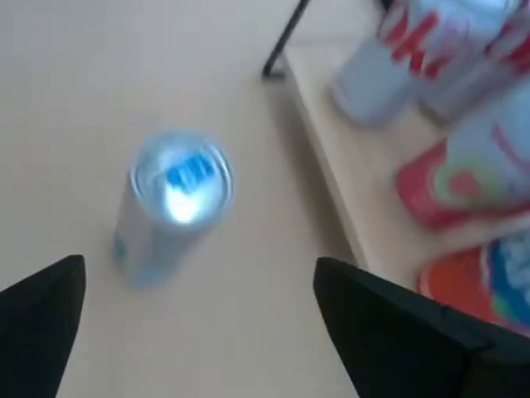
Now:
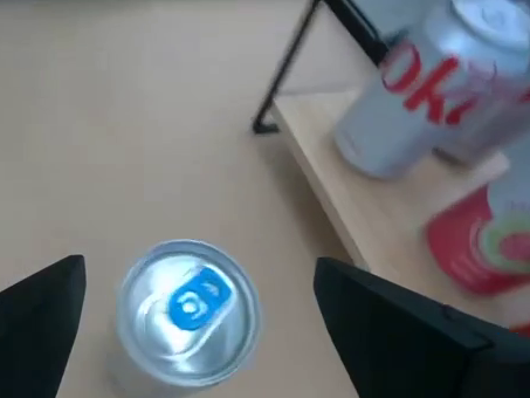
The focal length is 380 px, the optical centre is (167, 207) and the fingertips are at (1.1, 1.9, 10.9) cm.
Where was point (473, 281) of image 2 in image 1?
[427, 218]
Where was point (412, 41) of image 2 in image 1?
out of view
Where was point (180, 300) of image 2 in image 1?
[178, 172]
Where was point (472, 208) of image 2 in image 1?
[434, 156]
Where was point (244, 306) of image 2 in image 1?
[223, 181]
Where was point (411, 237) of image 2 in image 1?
[383, 180]
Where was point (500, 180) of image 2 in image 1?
[459, 131]
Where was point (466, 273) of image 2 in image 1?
[423, 211]
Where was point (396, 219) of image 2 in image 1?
[373, 164]
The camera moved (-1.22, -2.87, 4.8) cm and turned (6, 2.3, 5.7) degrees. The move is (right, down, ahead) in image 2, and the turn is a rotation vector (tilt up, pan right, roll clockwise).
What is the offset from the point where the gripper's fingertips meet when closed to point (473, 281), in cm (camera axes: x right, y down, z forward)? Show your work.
Match in image 1: (427, 218)
Lens distortion: small
With the camera's turn undone = (427, 218) rotated by (-6, -2.3, -5.7) degrees = (408, 233)
Shift in x = 408 - 473 = -65 px
Pixels from centre = 408 - 167 = 241 px
Depth = (focal length * move right - pixels from centre * move ahead) / shift = (380 * (-1.22) - 241 * 4.8) / (-65) = (-463.6 - 1156.8) / (-65) = -1620.4 / (-65) = 24.9 cm
Right of the camera: about 20.3 cm
Down from the camera: about 4.9 cm
Offset = (right, down, depth) - fingertips = (20.3, 4.9, 24.9) - (1.1, 1.9, 10.9) = (19.2, 3.0, 14.0) cm
Would closing now pinch that exact spot? no
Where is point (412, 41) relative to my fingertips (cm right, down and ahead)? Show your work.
Match in image 1: out of view, so can't triangulate
Depth: about 23.5 cm
Right of the camera: about 15.4 cm
Down from the camera: about -10.4 cm
Offset = (right, down, depth) - fingertips = (15.4, -10.4, 23.5) - (1.1, 1.9, 10.9) = (14.3, -12.3, 12.6) cm
Would closing now pinch that exact spot? no
